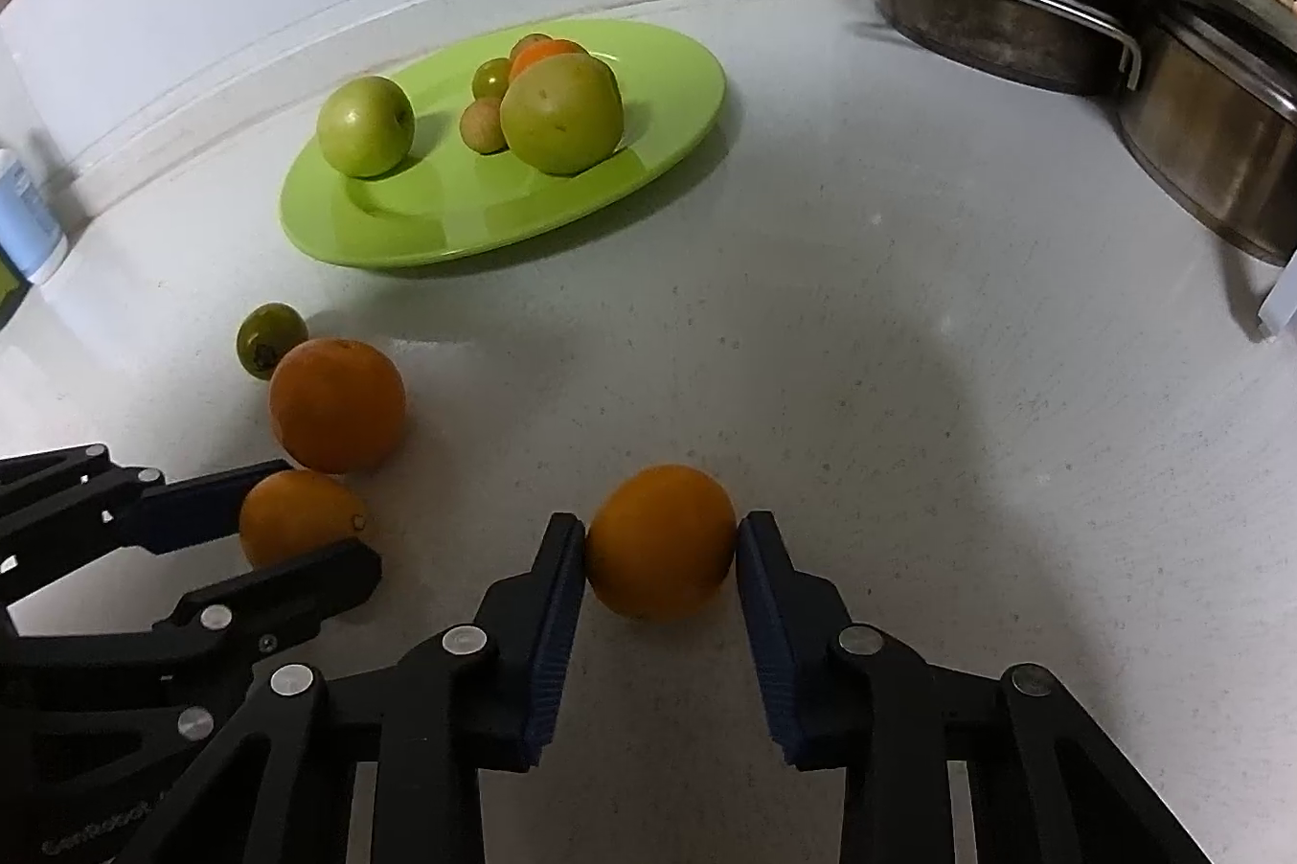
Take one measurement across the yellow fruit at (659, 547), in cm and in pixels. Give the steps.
Real size ≈ 3.3 cm
Opposite edges: (650, 619), (671, 465)
Size in the image = √((671 - 650)² + (619 - 465)²) = 155 px
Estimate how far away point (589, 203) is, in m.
0.195
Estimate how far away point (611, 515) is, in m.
0.119
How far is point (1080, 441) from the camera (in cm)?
14.2
